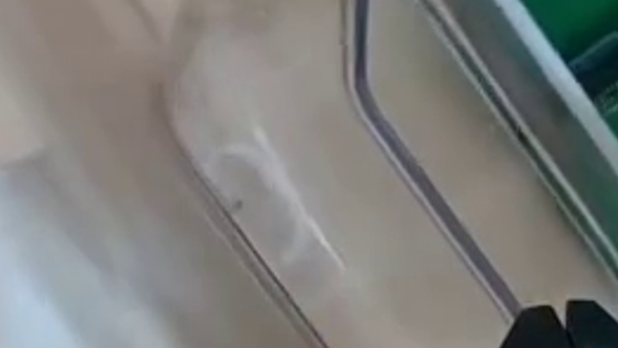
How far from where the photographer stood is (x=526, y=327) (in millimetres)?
93

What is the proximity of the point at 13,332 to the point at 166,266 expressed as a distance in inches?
1.17

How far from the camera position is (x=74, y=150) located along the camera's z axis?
0.167 meters

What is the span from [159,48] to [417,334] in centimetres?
8.7

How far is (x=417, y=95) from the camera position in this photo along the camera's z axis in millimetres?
207

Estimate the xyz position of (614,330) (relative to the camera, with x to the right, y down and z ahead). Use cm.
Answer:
(3.7, 1.9, 8.9)

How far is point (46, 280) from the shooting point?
0.156 meters

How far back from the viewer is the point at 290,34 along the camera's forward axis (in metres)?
0.198

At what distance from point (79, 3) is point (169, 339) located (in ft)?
0.244

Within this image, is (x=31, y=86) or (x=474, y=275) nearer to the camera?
(x=31, y=86)

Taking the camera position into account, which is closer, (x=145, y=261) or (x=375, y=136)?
(x=145, y=261)

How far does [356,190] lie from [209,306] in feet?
0.150

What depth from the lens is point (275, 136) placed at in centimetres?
18.6

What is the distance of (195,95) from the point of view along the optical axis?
0.182 meters

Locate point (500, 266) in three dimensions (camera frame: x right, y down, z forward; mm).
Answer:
(50, 24, 197)

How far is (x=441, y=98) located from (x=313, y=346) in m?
0.079

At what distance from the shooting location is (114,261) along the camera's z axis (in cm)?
16.1

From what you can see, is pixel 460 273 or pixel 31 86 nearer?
pixel 31 86

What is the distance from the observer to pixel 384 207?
191 mm

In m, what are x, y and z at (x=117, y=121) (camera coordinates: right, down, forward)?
(-0.038, -0.011, 0.172)

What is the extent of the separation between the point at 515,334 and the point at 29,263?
0.325ft
